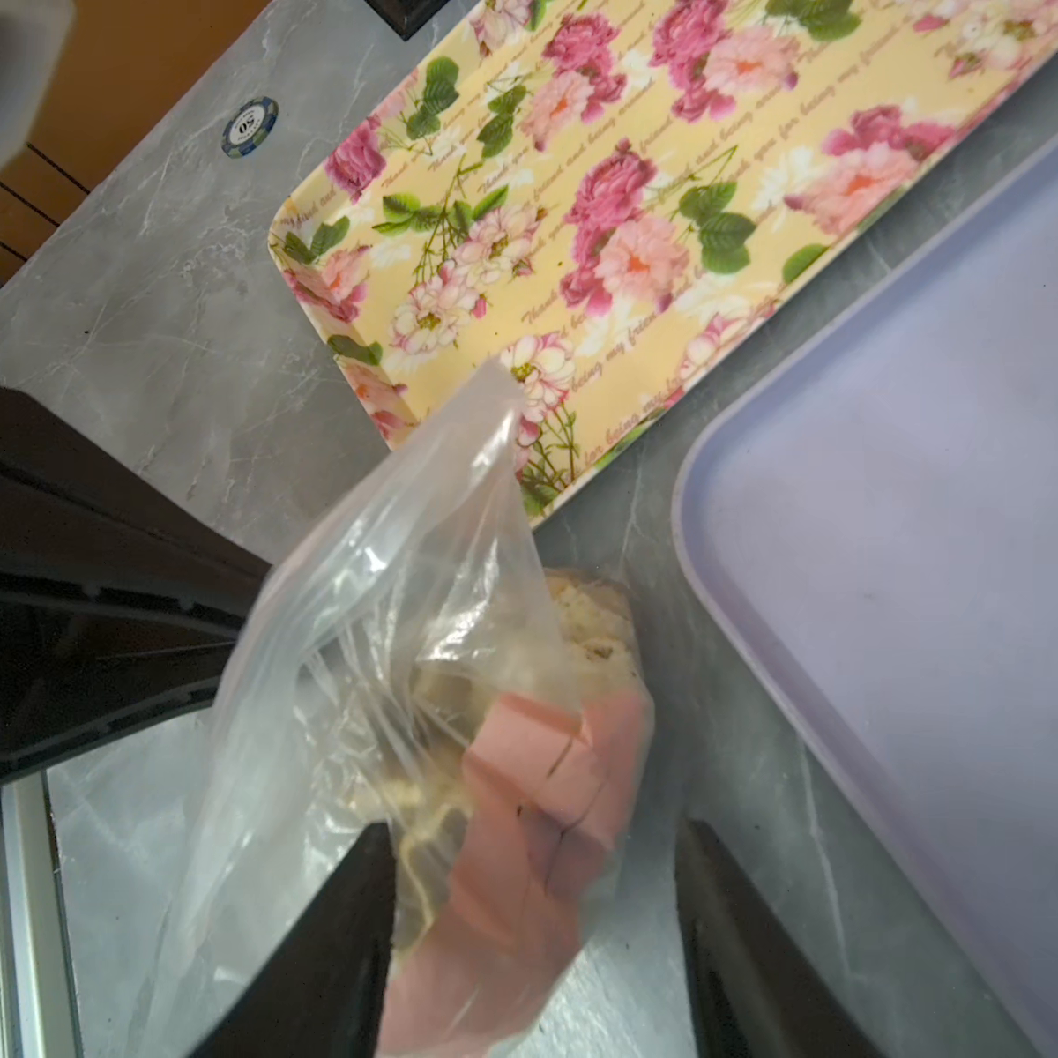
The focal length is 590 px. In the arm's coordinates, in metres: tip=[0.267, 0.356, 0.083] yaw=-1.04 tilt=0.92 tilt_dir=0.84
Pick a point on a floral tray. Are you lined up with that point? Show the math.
Floral tray: pixel (621, 167)
Spot straight below the gripper: (637, 827)
Error right in the picture: about 0.009 m (measured parallel to the ground, though from here the point appears left of the landing spot)
Error up in the picture: about 0.206 m
Picture right, in the arm's axes = (cos(yaw), sin(yaw)) = (cos(-1.04), sin(-1.04)) = (0.506, -0.862)
Picture up, in the arm's axes = (-sin(yaw), cos(yaw)) = (0.862, 0.506)
Move = error right * picture right + error up * picture up = 0.009 * (0.506, -0.862) + 0.206 * (0.862, 0.506) = (0.182, 0.096) m
New position = tip + move = (0.267, 0.356) + (0.182, 0.096) = (0.449, 0.452) m
Distance to move = sqrt(0.182^2 + 0.096^2) = 0.206 m
Lined up (within 0.02 m)? 0.206 >= 0.02, so no
